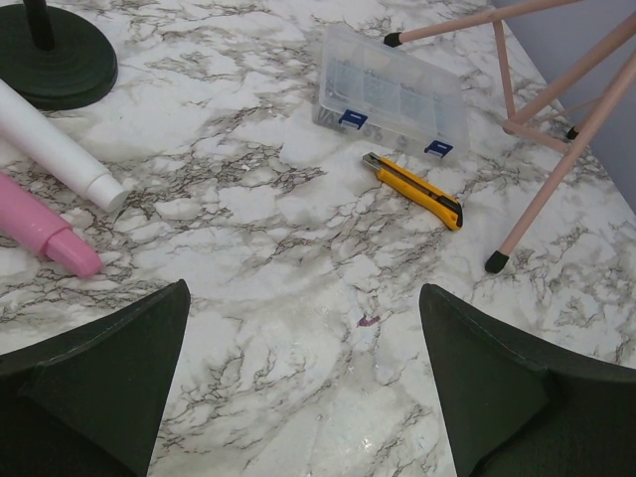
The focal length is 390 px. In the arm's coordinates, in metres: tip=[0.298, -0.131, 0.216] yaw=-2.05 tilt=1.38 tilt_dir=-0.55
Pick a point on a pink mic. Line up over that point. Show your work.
Pink mic: pixel (40, 235)
Going straight down, the gripper lands at: (222, 375)
Gap right in the picture ≈ -0.147 m
Gap up in the picture ≈ 0.083 m
Picture right, in the arm's axes = (cos(yaw), sin(yaw)) = (cos(-2.05), sin(-2.05)) = (-0.461, -0.887)
Picture up, in the arm's axes = (-sin(yaw), cos(yaw)) = (0.887, -0.461)
Move = gap right × picture right + gap up × picture up = -0.147 × (-0.461, -0.887) + 0.083 × (0.887, -0.461) = (0.141, 0.092) m
Goal = tip + move = (0.298, -0.131) + (0.141, 0.092) = (0.439, -0.039) m
Length of the move = √(0.141² + 0.092²) = 0.168 m
Lined up already (within 0.02 m)? 0.168 ≥ 0.02, so no
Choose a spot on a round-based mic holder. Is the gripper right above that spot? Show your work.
Round-based mic holder: pixel (49, 60)
Going straight down, the gripper lands at: (222, 375)
Gap right in the picture ≈ -0.190 m
Gap up in the picture ≈ 0.254 m
Picture right, in the arm's axes = (cos(yaw), sin(yaw)) = (cos(-2.05), sin(-2.05)) = (-0.461, -0.887)
Picture up, in the arm's axes = (-sin(yaw), cos(yaw)) = (0.887, -0.461)
Move = gap right × picture right + gap up × picture up = -0.190 × (-0.461, -0.887) + 0.254 × (0.887, -0.461) = (0.313, 0.051) m
Goal = tip + move = (0.298, -0.131) + (0.313, 0.051) = (0.611, -0.080) m
Length of the move = √(0.313² + 0.051²) = 0.317 m
Lined up (within 0.02 m)? 0.317 ≥ 0.02, so no
